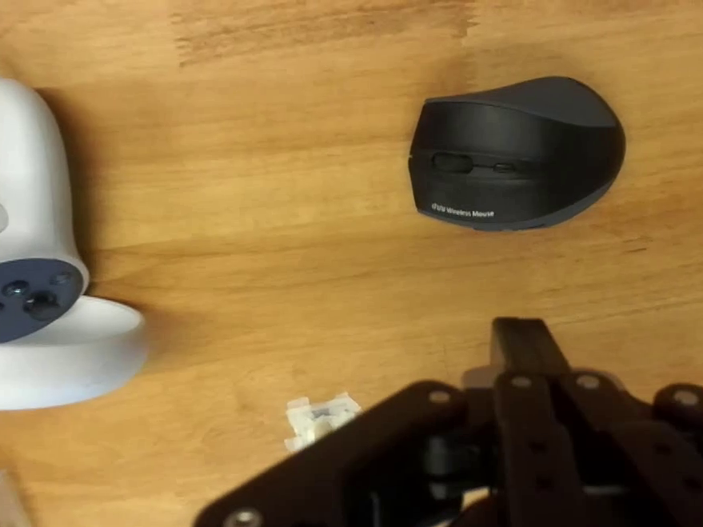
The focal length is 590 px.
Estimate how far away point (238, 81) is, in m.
0.27
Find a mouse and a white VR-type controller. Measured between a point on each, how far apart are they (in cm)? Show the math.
Mouse: pixel (515, 161), depth ≈ 25.5 cm
White VR-type controller: pixel (7, 309), depth ≈ 27.0 cm
Difference in the image plane ≈ 23.9 cm
Depth difference = 27.0 - 25.5 = 1.5 cm
Straight-line distance = sqrt(difference in the image plane^2 + depth difference^2) = sqrt(23.9^2 + 1.5^2) = 23.9 cm
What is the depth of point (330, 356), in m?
0.33
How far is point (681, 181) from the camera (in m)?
0.30
